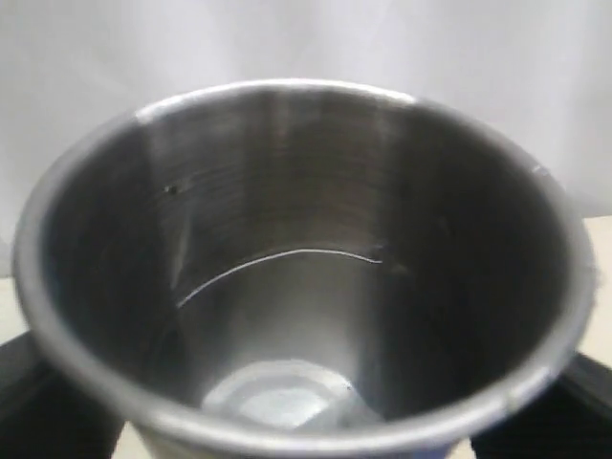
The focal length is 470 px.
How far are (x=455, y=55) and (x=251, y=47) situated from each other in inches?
5.78

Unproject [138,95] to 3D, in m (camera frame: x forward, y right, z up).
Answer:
(0.316, -0.111, 0.075)

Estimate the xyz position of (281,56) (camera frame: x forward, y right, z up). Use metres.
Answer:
(0.318, -0.015, 0.102)

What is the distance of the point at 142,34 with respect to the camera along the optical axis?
29.5cm

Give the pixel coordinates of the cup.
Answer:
(306, 249)

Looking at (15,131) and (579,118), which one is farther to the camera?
(579,118)

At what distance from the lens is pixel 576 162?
0.427m

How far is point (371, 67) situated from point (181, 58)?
0.427 ft

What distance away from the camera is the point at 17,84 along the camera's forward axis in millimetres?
300

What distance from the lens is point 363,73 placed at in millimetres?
335

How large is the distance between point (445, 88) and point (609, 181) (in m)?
0.215

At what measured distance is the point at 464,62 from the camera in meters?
0.346

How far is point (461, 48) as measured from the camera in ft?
1.113

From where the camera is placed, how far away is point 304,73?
32.7 cm

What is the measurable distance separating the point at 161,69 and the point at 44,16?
0.230 ft

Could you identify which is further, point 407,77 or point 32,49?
point 407,77

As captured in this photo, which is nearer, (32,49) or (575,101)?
(32,49)

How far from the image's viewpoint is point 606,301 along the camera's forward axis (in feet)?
1.209
